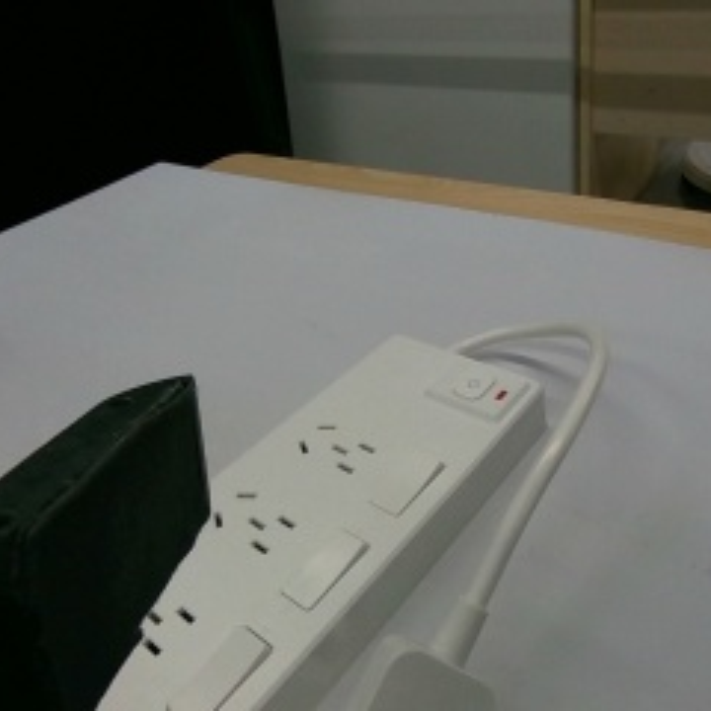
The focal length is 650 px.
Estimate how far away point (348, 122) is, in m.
1.650
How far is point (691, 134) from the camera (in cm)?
135.4
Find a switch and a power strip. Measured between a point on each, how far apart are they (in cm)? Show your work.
Switch: at (330, 561), depth ≈ 21.2 cm
Power strip: at (348, 496), depth ≈ 23.5 cm
Difference across the image ≈ 1.7 cm
Depth difference = 23.5 - 21.2 = 2.3 cm
Distance = √(difference across the image² + depth difference²) = √(1.7² + 2.3²) = 2.9 cm
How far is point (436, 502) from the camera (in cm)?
23.0
